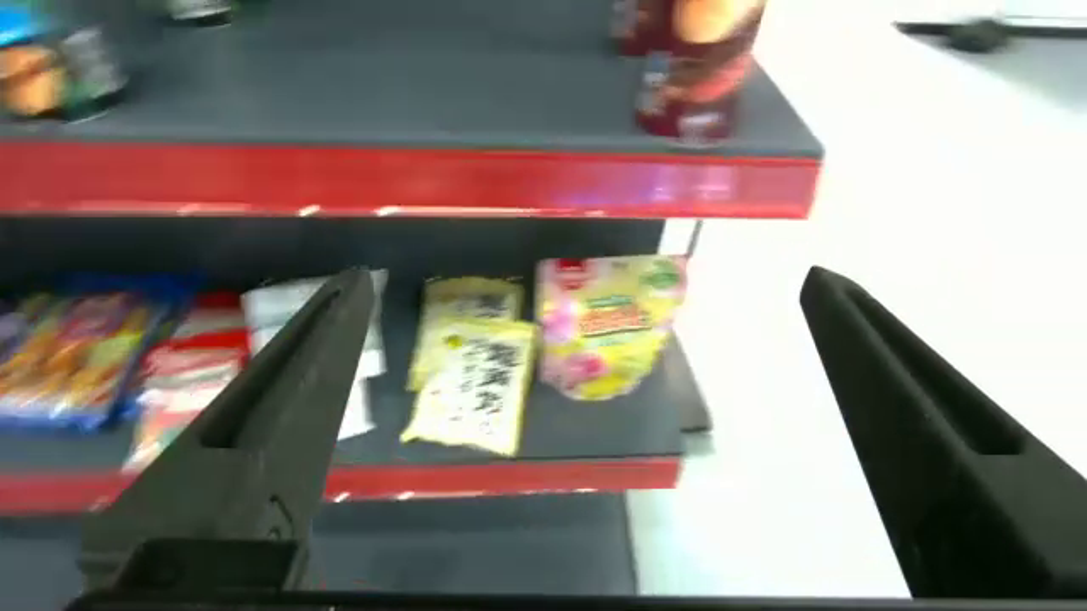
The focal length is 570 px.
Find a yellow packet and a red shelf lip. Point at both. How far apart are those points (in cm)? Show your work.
Yellow packet: pixel (469, 401), depth ~ 70.3 cm
Red shelf lip: pixel (80, 179), depth ~ 34.4 cm
Offset across the image ~ 27.4 cm
Depth offset = 70.3 - 34.4 = 35.9 cm
Total distance = sqrt(offset across the image**2 + depth offset**2) = sqrt(27.4**2 + 35.9**2) = 45.2 cm
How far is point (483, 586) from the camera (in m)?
0.967
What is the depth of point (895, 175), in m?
2.275
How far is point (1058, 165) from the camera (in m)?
2.372
